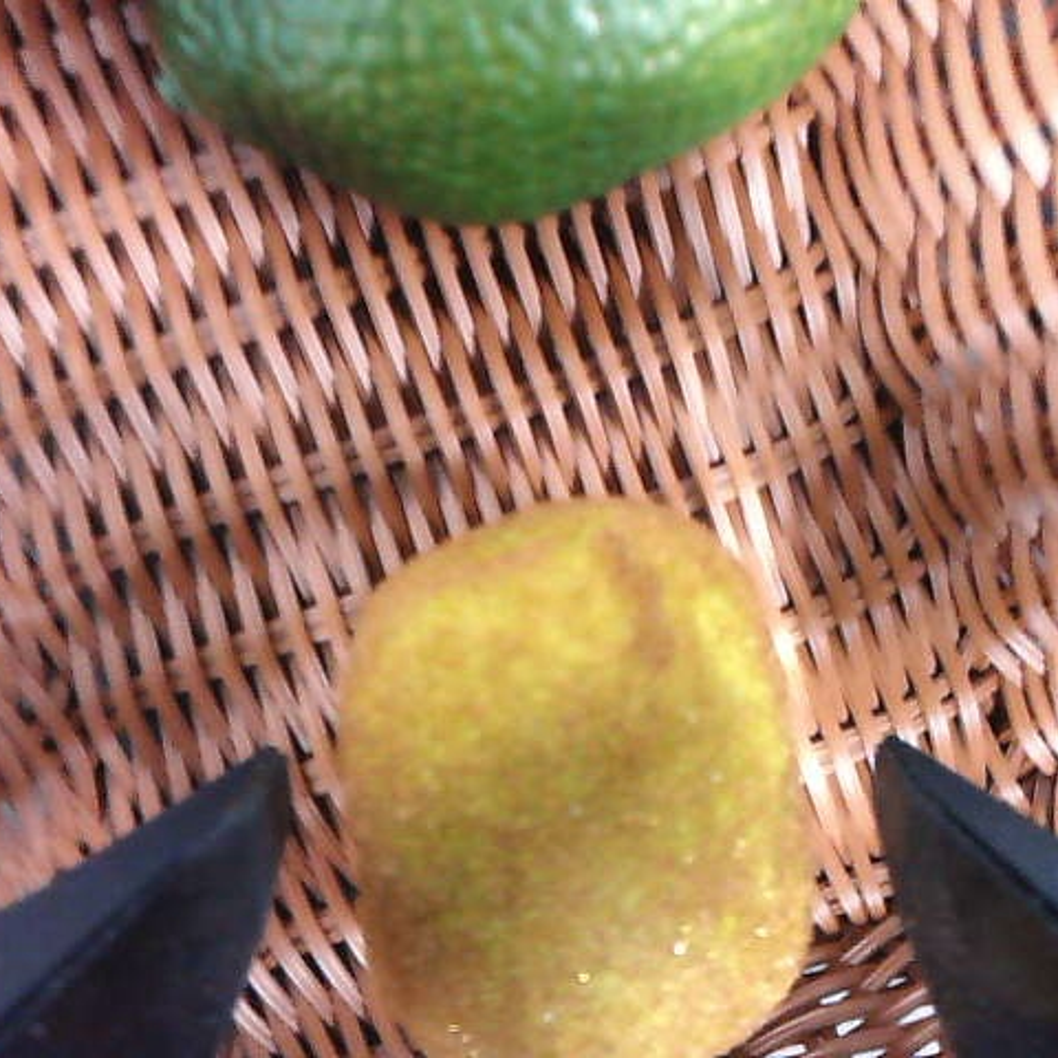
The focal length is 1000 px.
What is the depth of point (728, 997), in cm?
10.5
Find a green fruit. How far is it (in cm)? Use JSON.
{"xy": [490, 87], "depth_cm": 10.1}
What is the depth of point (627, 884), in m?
0.101
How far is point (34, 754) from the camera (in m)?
0.146
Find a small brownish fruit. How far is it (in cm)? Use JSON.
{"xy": [580, 783], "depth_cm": 10.0}
